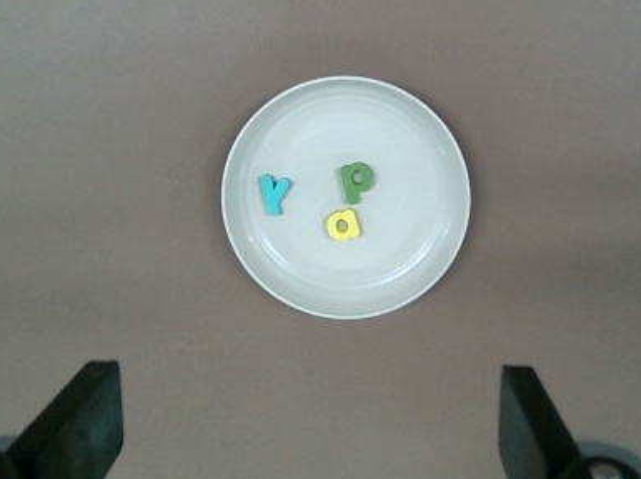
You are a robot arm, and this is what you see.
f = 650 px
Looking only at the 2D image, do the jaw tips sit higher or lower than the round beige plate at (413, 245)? lower
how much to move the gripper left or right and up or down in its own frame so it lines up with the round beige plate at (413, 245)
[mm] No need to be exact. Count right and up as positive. [59, -65]
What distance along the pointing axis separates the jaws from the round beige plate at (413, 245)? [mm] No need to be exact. 363
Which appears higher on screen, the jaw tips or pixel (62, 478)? the jaw tips
